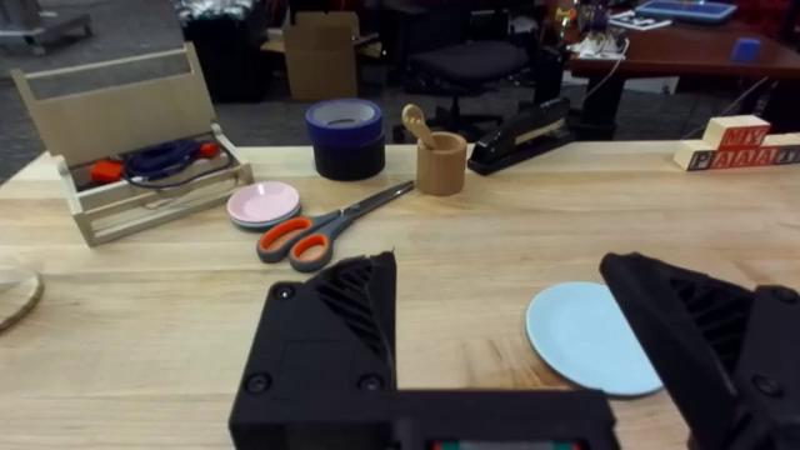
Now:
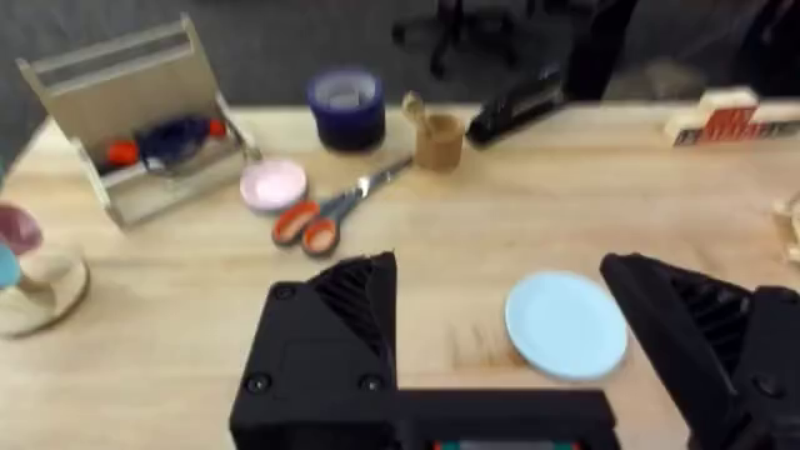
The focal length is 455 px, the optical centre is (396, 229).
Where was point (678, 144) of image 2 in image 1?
[692, 168]
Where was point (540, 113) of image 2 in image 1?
[544, 144]
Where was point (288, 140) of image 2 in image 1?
[283, 169]
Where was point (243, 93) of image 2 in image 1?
hidden
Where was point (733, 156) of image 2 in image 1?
[752, 180]
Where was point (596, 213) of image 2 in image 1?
[616, 229]
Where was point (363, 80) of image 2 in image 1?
[362, 108]
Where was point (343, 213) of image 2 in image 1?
[337, 229]
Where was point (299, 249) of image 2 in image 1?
[287, 264]
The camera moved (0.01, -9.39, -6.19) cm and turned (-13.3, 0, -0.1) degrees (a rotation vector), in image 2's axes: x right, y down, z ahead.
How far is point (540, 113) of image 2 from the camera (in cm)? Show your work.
In image 1: (544, 144)
Lens distortion: small
With the camera's turn undone = (544, 144) rotated by (13.3, 0, 0.1) degrees = (555, 28)
Shift in y = 28 - 113 = -85 px
Pixels from centre = 28 - 229 = -201 px
Depth = (focal length · move down - pixels from centre · move ahead) / shift = (455 · (-9.39) - (-201) · (-6.19)) / (-85) = (-4272.45 - 1244.19) / (-85) = -5516.64 / (-85) = 64.9 cm
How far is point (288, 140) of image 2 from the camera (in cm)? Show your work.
In image 1: (283, 169)
Lens distortion: small
With the camera's turn undone = (283, 169) rotated by (13.3, 0, 0.1) degrees = (276, 56)
Shift in y = 56 - 140 = -84 px
Pixels from centre = 56 - 229 = -173 px
Depth = (focal length · move down - pixels from centre · move ahead) / shift = (455 · (-9.39) - (-173) · (-6.19)) / (-84) = (-4272.45 - 1070.87) / (-84) = -5343.32 / (-84) = 63.6 cm
